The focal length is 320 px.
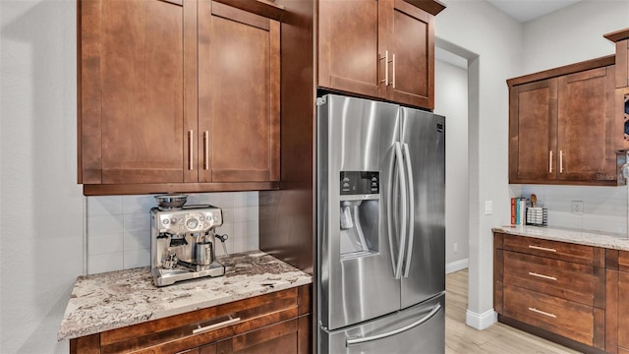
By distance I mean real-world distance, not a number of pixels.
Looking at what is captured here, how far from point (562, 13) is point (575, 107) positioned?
1.07m

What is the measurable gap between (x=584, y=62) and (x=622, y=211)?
4.35ft

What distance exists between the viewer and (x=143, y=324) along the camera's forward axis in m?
1.23

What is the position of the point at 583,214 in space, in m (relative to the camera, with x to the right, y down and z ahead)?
(2.52, 0.36, 3.04)

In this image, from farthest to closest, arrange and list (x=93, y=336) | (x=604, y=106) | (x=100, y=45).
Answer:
(x=604, y=106) > (x=100, y=45) > (x=93, y=336)

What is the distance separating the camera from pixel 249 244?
6.86 ft

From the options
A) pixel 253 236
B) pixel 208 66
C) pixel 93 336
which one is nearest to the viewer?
pixel 93 336

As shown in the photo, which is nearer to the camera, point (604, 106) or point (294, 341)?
point (294, 341)

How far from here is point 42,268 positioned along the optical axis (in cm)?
150

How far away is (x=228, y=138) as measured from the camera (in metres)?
1.71

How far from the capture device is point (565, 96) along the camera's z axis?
9.38 feet

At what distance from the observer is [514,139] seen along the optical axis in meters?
3.21

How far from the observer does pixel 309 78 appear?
1624 mm

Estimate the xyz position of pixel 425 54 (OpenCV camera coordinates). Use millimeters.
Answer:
(707, -782, 2070)

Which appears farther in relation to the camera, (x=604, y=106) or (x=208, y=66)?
(x=604, y=106)

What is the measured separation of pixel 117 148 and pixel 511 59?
3637 mm

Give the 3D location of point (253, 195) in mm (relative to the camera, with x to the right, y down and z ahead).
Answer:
(-397, 118, 2094)

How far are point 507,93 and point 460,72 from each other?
5.71 ft

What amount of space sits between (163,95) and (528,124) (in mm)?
3181

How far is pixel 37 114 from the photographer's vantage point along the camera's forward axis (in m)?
1.49

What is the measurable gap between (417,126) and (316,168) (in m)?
0.69

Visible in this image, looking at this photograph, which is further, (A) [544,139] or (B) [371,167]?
(A) [544,139]

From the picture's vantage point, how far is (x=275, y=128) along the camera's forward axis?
1867 millimetres
